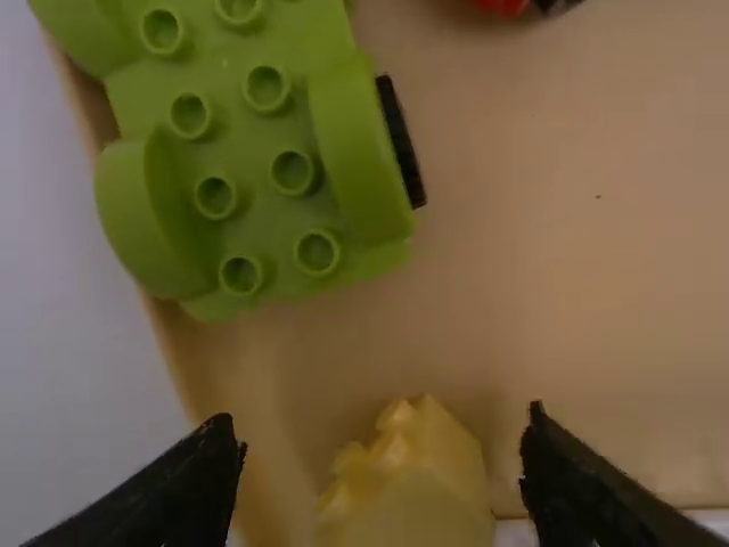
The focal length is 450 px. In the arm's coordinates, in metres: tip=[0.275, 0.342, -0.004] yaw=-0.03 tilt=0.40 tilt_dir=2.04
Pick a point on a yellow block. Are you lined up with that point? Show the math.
Yellow block: pixel (420, 484)
Spot straight below the gripper: (383, 422)
Error right in the picture ≈ 0.010 m
Error up in the picture ≈ -0.008 m
Picture right, in the arm's axes = (cos(yaw), sin(yaw)) = (cos(-0.03), sin(-0.03)) = (1.000, -0.030)
Picture up, in the arm's axes = (-sin(yaw), cos(yaw)) = (0.030, 1.000)
Move = error right · picture right + error up · picture up = 0.010 · (1.000, -0.030) + (-0.008) · (0.030, 1.000) = (0.010, -0.008) m
Target = tip + move = (0.275, 0.342) + (0.010, -0.008) = (0.285, 0.334) m
Length of the move = √(0.010² + (-0.008)²) = 0.013 m
Lined up (within 0.02 m)? 0.013 < 0.02, so yes
